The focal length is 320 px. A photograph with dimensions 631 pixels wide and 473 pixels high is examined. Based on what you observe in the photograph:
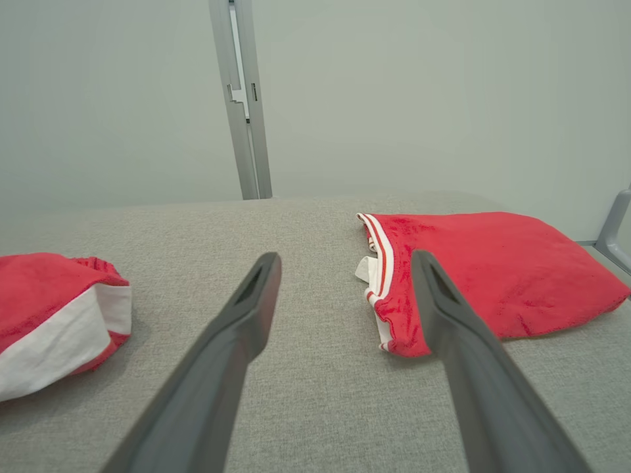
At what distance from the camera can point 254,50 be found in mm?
668

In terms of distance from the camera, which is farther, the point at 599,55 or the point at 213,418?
the point at 599,55

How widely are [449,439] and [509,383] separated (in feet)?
0.553

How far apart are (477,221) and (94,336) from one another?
0.355 m

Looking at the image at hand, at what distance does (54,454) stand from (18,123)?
2.665 feet

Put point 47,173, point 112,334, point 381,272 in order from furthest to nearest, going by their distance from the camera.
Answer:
point 47,173, point 381,272, point 112,334

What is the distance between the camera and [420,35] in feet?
2.123

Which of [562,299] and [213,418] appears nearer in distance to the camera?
[213,418]

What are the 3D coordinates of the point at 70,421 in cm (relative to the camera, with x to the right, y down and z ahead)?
(-15.6, 11.8, 20.9)

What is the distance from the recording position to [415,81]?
27.23 inches

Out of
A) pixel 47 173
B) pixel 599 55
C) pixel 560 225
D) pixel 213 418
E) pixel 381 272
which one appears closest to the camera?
pixel 213 418

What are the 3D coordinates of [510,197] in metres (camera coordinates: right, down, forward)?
(0.512, -0.102, 0.823)

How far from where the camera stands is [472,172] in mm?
792

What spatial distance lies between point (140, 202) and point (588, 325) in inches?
34.42

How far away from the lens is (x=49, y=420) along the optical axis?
21.0 cm

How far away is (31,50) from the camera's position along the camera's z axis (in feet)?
2.124

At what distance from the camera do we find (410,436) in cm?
19.5

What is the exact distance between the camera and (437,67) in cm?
67.6

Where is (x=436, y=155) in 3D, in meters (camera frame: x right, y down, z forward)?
(0.294, -0.196, 0.771)

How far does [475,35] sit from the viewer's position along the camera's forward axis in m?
0.644

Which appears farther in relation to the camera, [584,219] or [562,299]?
[584,219]

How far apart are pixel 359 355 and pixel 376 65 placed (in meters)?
0.634

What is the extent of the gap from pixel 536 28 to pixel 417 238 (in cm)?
63.6
